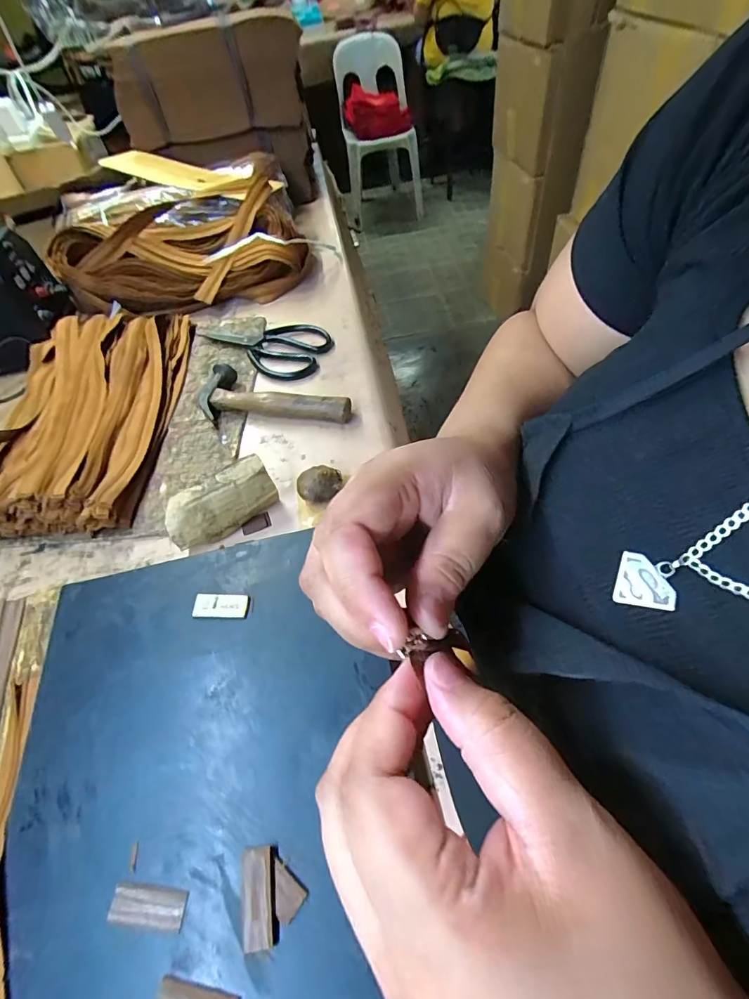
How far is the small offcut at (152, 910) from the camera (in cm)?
28.2
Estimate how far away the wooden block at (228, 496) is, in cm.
45.6
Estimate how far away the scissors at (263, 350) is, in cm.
65.3
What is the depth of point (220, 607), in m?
0.392
